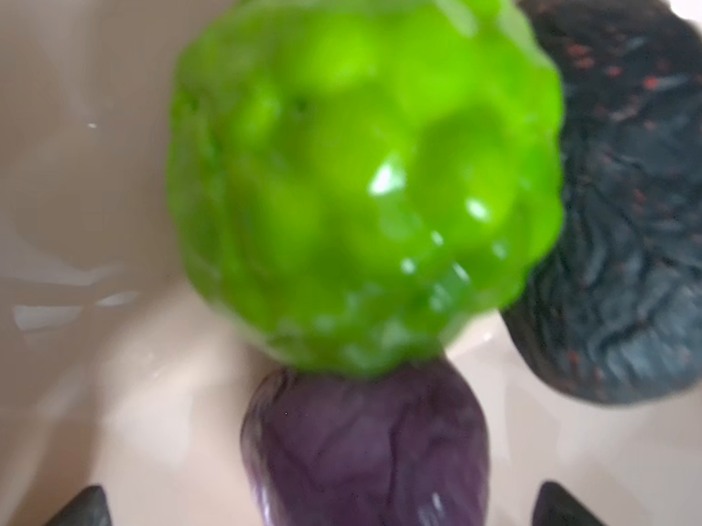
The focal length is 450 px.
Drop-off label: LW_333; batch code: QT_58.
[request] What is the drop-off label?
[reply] It is LW_333.
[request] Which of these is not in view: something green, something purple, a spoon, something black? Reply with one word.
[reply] Spoon
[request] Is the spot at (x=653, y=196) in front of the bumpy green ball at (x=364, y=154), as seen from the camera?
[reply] no
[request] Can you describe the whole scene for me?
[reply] A close-up view shows a shiny, bumpy green object, a wrinkled purple object and a dark, wrinkled object with reddish specks, all on a pale, glossy surface. Two dark gripper tips show at the bottom edge.
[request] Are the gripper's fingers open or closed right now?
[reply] The gripper is open, with its two dark fingertips far apart.
